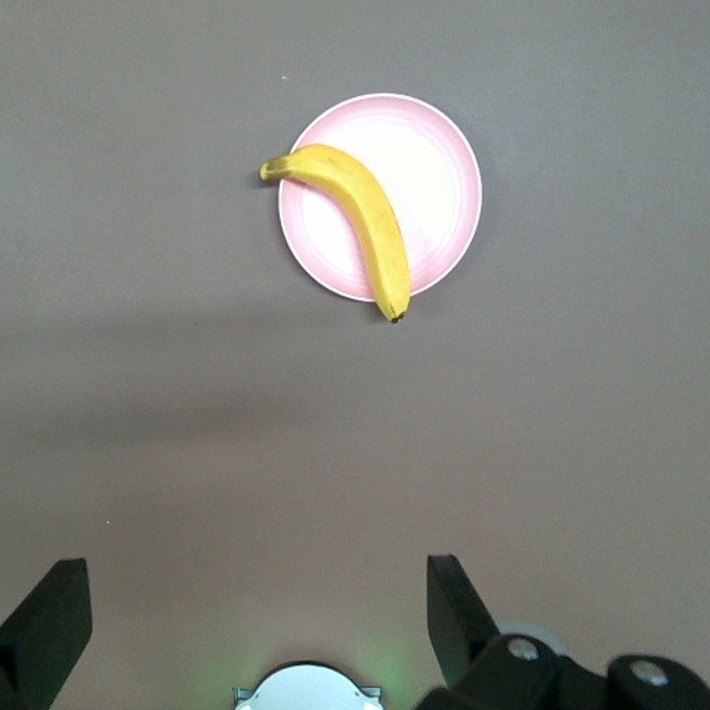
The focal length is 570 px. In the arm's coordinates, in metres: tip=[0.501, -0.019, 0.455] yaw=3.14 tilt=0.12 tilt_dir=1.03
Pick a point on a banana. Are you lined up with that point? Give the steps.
Banana: pixel (327, 169)
Going straight down, the gripper lands at: (308, 318)
Offset right in the image ≈ 0.021 m
Offset up in the image ≈ 0.147 m
Image right, in the arm's axes = (cos(yaw), sin(yaw)) = (cos(3.14), sin(3.14)) = (-1.000, 0.002)
Image up, in the arm's axes = (-sin(yaw), cos(yaw)) = (-0.002, -1.000)
Move = offset right · image right + offset up · image up = 0.021 · (-1.000, 0.002) + 0.147 · (-0.002, -1.000) = (-0.021, -0.147) m
Target = tip + move = (0.501, -0.019) + (-0.021, -0.147) = (0.480, -0.166) m
Distance to move = √((-0.021)² + (-0.147)²) = 0.148 m
Lined up (within 0.02 m)? 0.148 ≥ 0.02, so no
